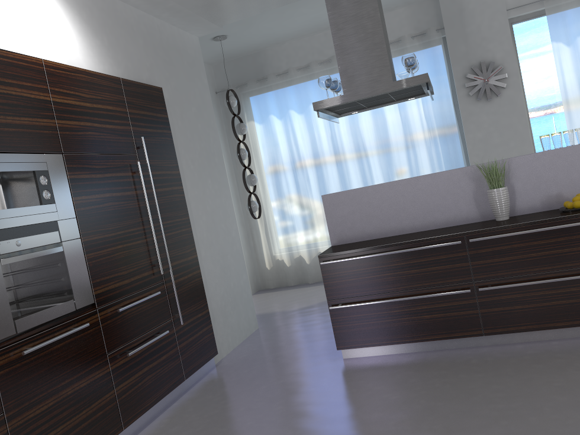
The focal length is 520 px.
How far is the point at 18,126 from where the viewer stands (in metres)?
2.97

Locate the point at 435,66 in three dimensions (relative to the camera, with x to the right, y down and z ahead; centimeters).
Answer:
(190, -198, 688)

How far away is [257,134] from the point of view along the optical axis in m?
7.76

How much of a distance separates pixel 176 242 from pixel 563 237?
2.90 meters

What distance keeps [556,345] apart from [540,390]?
735mm

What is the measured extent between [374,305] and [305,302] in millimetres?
2611

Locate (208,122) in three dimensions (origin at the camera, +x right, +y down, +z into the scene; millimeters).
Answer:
(-853, -992, 5450)

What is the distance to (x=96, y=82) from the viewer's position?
371cm

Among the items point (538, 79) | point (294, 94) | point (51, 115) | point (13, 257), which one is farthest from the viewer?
point (294, 94)

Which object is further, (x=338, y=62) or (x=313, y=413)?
(x=338, y=62)

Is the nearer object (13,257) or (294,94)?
(13,257)

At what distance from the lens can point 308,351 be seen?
14.9 feet

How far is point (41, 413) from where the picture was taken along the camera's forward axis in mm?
2779

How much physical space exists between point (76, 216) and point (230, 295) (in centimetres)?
223

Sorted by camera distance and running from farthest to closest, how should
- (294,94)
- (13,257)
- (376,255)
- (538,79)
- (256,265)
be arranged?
(256,265), (294,94), (538,79), (376,255), (13,257)

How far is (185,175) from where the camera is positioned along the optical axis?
4.81m

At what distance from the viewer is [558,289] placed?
11.8 feet

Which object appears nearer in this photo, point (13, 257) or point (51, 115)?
point (13, 257)

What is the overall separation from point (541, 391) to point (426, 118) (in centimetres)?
465

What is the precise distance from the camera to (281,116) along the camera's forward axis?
24.9 feet

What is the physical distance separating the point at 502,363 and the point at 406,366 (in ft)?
2.10

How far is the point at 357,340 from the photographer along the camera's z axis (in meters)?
4.07

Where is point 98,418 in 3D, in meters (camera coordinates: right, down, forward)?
(-1.15, 1.21, 3.16)
